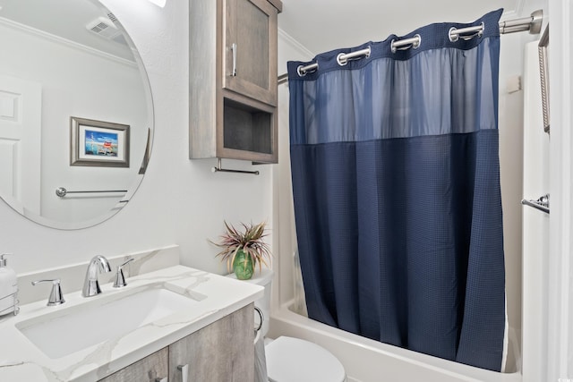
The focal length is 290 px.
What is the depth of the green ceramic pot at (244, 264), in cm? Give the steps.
Endpoints: (243, 249), (243, 280)
Actual size: about 15.6 cm
Apparent size = 280 - 249 = 31 px
Depth = focal length * actual size / apparent size = 290 * 15.6 / 31 = 145.9 cm
